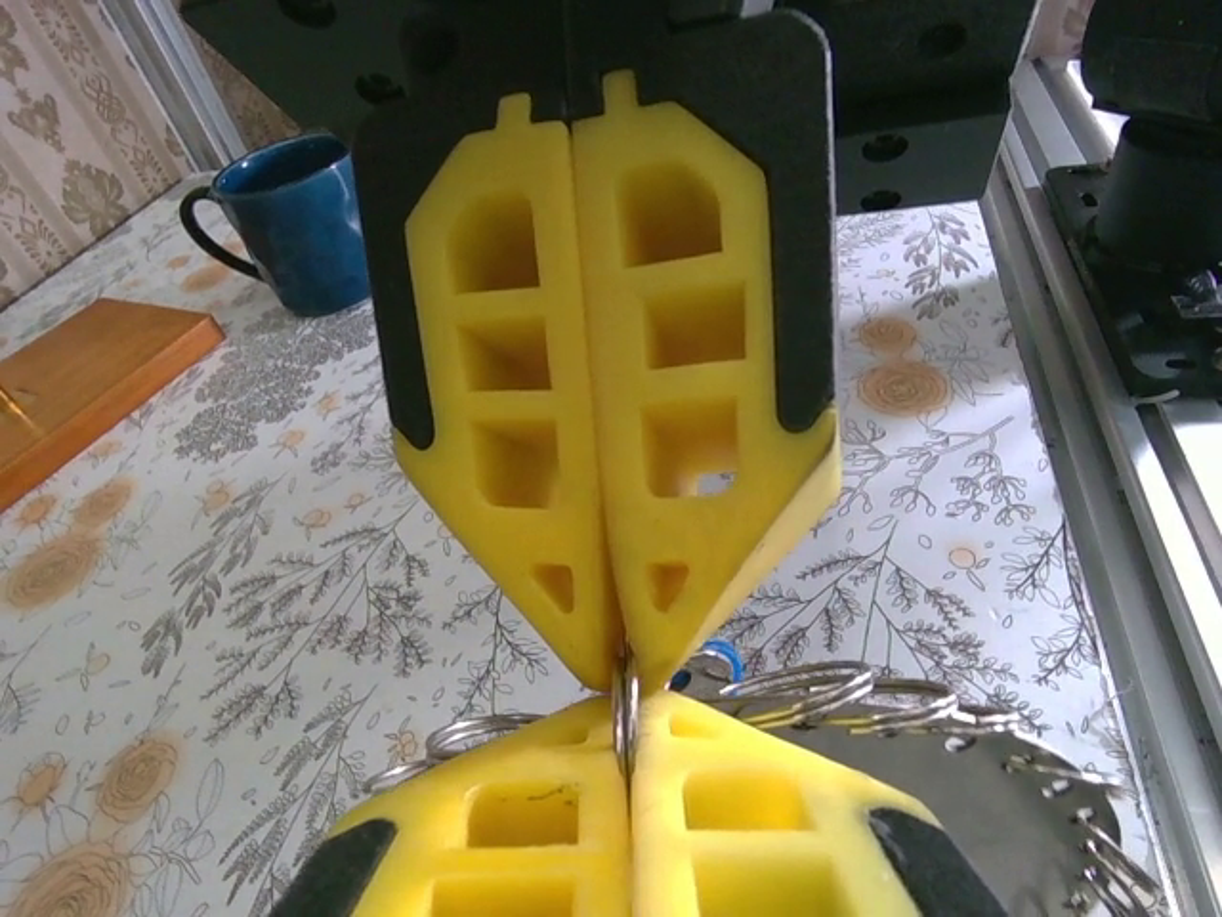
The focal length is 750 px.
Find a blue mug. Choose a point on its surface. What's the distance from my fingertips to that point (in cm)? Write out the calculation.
Where the fingertips would meet: at (631, 731), depth ≈ 9.4 cm
Blue mug: at (287, 195), depth ≈ 41.3 cm
Ahead = object depth - fingertip depth = 41.3 - 9.4 = 31.9 cm
Right of the fingertips ≈ -18.7 cm
Down from the fingertips ≈ -18.2 cm
Straight-line distance = √(ahead² + right² + down²) = √(31.9² + (-18.7)² + (-18.2)²) = 41.2 cm
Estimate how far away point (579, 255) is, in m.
0.078
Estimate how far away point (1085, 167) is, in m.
0.426
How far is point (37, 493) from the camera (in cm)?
38.9
